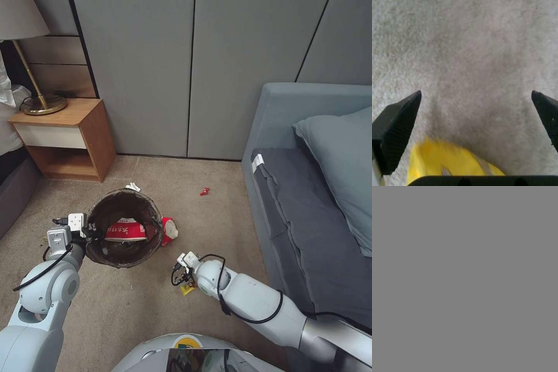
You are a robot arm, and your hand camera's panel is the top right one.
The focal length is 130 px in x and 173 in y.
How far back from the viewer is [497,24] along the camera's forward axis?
0.15 metres

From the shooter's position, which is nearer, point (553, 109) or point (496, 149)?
point (553, 109)

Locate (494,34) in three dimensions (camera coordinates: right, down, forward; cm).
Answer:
(3.4, -5.2, 14.7)

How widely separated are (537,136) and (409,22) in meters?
0.18

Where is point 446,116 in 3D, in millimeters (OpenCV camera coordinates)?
(-20, 20, 138)

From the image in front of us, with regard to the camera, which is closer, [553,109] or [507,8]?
[553,109]

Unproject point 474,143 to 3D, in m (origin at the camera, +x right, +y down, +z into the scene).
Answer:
(0.011, 0.043, 0.143)

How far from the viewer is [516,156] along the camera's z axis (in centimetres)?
14.7

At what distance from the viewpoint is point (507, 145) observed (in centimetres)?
14.6

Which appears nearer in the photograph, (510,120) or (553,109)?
(553,109)

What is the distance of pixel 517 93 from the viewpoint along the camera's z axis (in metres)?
0.15

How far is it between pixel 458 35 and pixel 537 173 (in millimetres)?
154

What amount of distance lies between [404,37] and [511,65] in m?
0.12

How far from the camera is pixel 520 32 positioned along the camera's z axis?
152 millimetres

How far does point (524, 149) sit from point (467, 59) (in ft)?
0.34

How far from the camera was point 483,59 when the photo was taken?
0.473 ft

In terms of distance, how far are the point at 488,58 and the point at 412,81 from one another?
0.09 m

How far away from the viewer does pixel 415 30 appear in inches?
5.43

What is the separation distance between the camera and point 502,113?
14.6 centimetres

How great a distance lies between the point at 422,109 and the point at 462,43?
0.233 feet

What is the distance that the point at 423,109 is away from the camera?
5.38 inches
